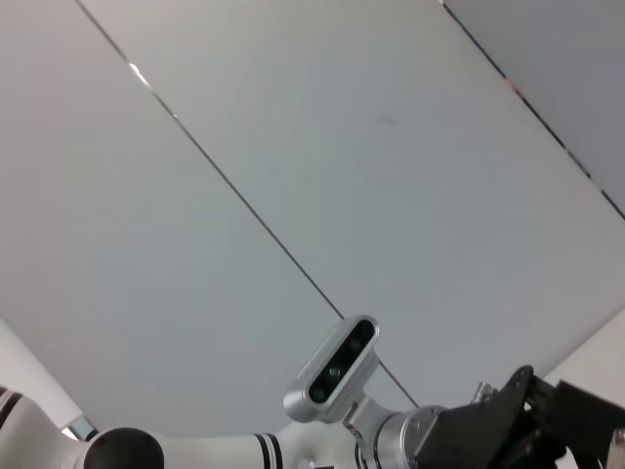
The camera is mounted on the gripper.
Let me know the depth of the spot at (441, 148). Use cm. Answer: 86.6 cm.
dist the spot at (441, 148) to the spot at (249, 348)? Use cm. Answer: 40.5 cm.
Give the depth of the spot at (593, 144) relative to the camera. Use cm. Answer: 81.8 cm.
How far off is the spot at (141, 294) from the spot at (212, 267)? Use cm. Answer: 11.0 cm.
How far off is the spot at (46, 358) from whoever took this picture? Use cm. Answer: 85.5 cm.
